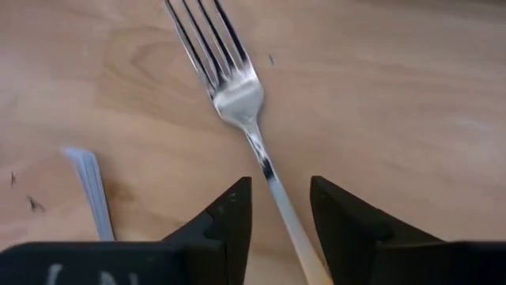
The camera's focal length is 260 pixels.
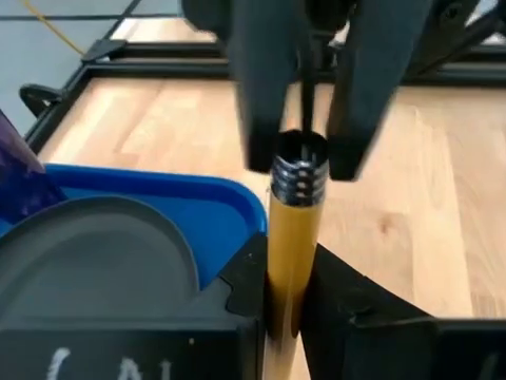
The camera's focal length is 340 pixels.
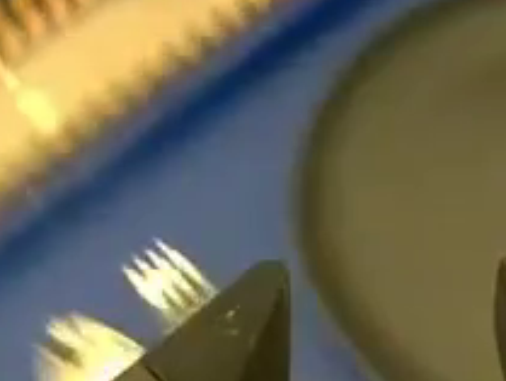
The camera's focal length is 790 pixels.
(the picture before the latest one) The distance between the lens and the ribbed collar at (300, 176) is 6cm.
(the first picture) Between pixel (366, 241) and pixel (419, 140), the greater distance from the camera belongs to pixel (419, 140).
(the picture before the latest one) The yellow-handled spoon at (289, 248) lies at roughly 7cm from the camera.
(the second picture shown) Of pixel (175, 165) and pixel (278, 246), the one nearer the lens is pixel (278, 246).
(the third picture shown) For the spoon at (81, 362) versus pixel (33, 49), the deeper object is pixel (33, 49).
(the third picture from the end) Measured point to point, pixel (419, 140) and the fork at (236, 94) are 9cm apart.
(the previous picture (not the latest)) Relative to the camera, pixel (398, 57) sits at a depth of 6cm.
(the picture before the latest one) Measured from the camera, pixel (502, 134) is 40cm away.
